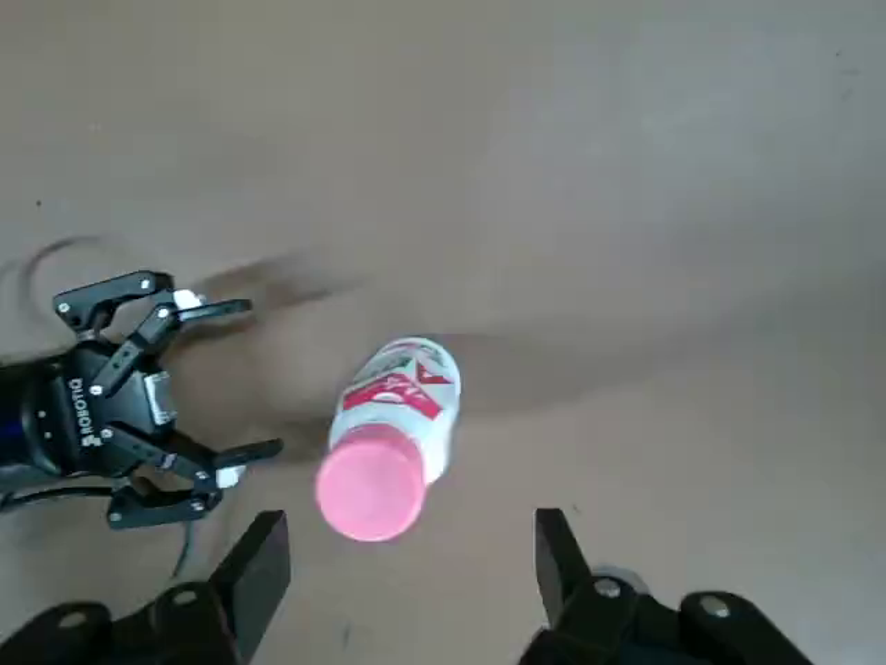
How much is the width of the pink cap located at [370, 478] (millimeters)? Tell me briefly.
A gripper closing on the pink cap located at [370, 478] needs an opening of about 39mm.

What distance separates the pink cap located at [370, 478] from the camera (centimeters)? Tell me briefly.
The pink cap located at [370, 478] sits 19.0cm from the camera.

